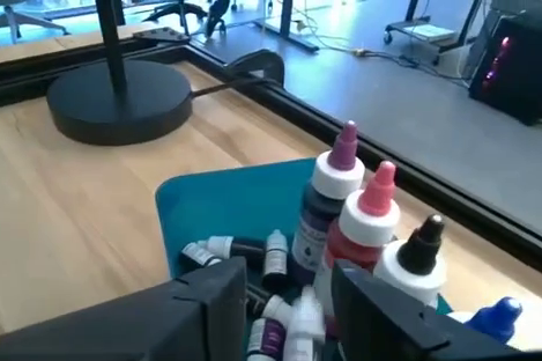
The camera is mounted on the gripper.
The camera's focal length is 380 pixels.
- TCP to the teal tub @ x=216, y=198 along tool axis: 149 millimeters
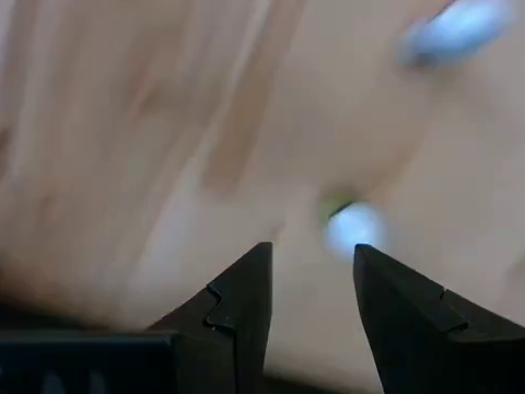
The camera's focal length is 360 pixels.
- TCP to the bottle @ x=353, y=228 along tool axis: 74 millimeters
